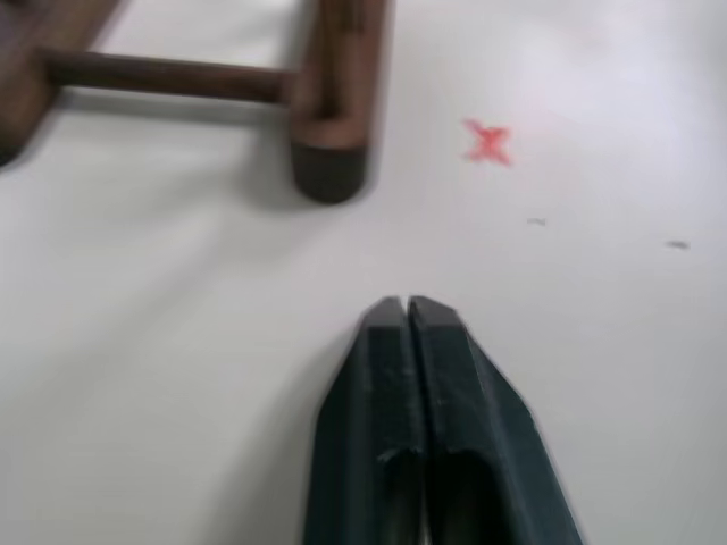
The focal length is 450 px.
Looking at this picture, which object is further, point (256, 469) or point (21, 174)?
point (21, 174)

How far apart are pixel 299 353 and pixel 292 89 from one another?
75mm

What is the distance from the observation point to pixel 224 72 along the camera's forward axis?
114 mm

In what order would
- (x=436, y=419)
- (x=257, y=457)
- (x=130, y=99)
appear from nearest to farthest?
(x=436, y=419) → (x=257, y=457) → (x=130, y=99)

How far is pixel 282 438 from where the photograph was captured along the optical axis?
0.089m

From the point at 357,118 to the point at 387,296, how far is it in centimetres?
5.0

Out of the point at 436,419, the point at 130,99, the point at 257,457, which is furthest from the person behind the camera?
the point at 130,99

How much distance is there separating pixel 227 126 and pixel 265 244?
34 mm

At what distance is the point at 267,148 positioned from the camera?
0.425ft

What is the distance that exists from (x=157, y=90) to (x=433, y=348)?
9.9 cm

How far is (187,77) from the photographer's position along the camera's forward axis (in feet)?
0.378

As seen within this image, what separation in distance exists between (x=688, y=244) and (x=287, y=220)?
0.372 ft

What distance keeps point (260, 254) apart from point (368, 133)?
44 millimetres

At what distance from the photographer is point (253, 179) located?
0.416ft

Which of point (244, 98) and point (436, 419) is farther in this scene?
point (244, 98)

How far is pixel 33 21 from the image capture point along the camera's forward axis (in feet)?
0.398

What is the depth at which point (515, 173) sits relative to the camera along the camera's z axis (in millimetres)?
136

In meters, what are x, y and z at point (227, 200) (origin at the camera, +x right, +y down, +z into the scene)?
(-0.037, -0.020, 0.123)

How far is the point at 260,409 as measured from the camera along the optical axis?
0.307 feet

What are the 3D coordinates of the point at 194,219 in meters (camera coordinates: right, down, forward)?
(-0.045, -0.015, 0.120)

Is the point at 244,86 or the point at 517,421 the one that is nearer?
the point at 517,421

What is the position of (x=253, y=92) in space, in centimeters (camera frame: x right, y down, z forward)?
(-2.9, -4.8, 11.7)

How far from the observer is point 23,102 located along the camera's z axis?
11.5cm
